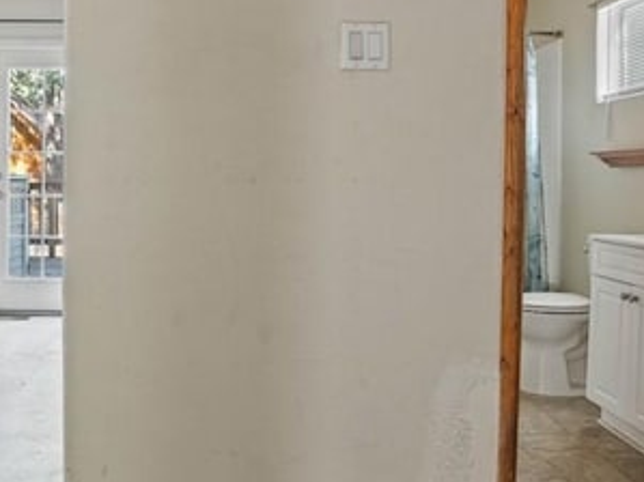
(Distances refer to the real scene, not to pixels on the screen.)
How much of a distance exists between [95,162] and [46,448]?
149cm

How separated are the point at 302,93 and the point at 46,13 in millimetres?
3982

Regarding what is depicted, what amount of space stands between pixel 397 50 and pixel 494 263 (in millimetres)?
567

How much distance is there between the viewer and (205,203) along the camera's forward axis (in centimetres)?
162

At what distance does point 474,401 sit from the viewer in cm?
176

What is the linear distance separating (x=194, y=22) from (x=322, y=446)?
106 centimetres

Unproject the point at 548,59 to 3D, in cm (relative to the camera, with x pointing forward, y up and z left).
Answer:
(432, 112, -136)

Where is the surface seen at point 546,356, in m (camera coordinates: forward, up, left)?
(3.55, -0.54, -1.06)

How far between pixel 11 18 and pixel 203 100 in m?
3.99

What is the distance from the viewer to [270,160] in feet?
5.37

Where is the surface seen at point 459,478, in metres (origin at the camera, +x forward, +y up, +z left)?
(1.78, -0.57, -0.32)

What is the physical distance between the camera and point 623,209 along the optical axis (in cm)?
371

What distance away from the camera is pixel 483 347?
176 centimetres

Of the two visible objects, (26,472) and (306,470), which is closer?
(306,470)

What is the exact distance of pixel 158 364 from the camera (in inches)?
64.6

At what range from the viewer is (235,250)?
1645 mm

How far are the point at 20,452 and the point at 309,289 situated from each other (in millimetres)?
1535

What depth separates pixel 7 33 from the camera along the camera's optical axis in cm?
480

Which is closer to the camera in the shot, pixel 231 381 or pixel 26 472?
pixel 231 381

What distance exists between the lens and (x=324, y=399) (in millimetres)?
1712
